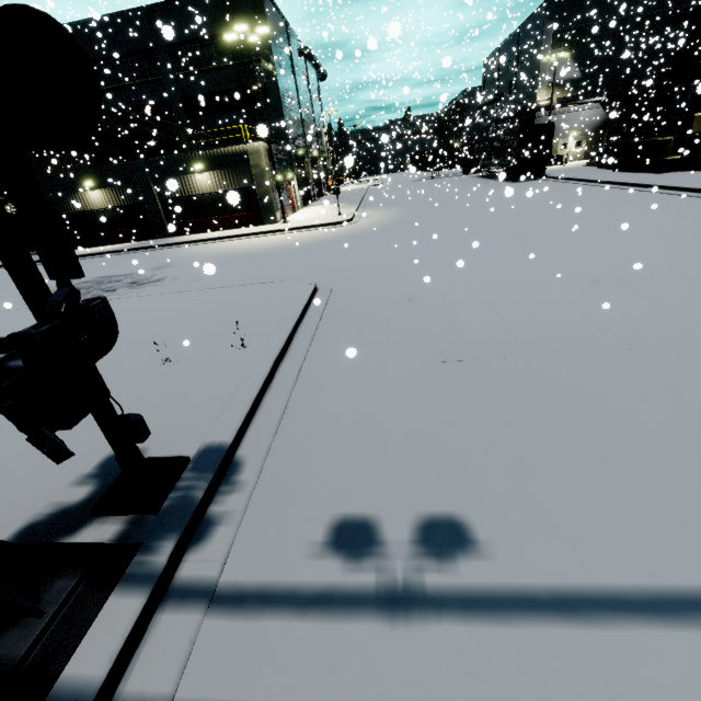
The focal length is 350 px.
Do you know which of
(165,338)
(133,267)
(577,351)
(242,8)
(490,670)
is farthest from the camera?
(242,8)

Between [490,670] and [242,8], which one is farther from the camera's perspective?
[242,8]

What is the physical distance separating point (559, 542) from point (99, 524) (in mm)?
4192

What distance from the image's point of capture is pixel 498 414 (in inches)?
174

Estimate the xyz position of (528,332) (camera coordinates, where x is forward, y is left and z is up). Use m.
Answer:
(6.22, -3.16, 0.32)

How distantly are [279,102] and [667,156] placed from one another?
1046 inches

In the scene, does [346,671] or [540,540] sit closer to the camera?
[346,671]

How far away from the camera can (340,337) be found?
7051mm

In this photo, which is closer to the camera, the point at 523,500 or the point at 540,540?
the point at 540,540

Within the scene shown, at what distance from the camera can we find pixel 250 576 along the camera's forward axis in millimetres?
3018

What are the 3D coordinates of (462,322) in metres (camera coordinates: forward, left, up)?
(6.92, -2.22, 0.55)

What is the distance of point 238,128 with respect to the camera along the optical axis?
28.8 m

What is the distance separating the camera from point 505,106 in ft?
161

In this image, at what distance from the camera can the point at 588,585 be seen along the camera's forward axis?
2.63 m

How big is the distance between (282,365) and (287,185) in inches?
1021

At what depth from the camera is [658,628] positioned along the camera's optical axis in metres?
2.35

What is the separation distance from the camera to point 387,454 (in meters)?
4.07

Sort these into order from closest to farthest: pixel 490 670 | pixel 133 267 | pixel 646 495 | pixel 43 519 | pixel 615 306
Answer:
pixel 490 670, pixel 646 495, pixel 43 519, pixel 615 306, pixel 133 267

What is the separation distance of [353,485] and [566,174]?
32.8 m

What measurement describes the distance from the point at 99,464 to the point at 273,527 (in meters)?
2.38

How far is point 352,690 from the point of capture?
2.27 meters

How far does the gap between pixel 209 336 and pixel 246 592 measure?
17.6 ft

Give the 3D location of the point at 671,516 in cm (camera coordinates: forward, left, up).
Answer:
(300, -275, -142)
